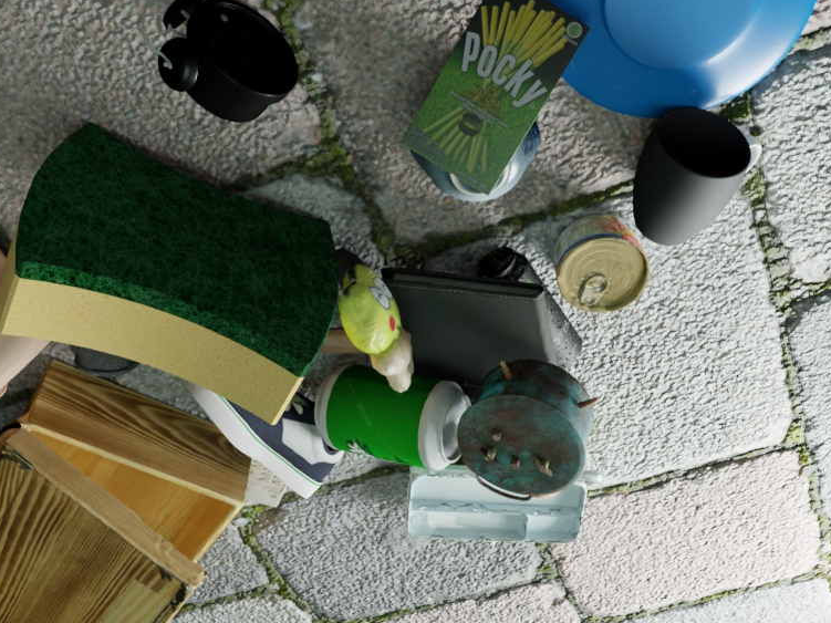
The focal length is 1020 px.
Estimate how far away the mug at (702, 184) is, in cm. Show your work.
Endpoints: (722, 116), (644, 237)
Real span: about 12.3 cm
Span in the image = sqrt((722 - 644)^2 + (237 - 116)^2) = 144 px
Depth = focal length * real span / span in the image = 1020 * 12.3 / 144 = 87.1 cm
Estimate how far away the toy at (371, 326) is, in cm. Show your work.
Endpoints: (349, 267), (403, 392)
Real span: about 12.1 cm
Span in the image = sqrt((403 - 349)^2 + (392 - 267)^2) = 136 px
Depth = focal length * real span / span in the image = 1020 * 12.1 / 136 = 90.8 cm
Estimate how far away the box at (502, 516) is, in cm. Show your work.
Endpoints: (408, 500), (584, 507)
Real span: about 19.6 cm
Span in the image = sqrt((584 - 408)^2 + (507 - 500)^2) = 176 px
Depth = focal length * real span / span in the image = 1020 * 19.6 / 176 = 113.6 cm
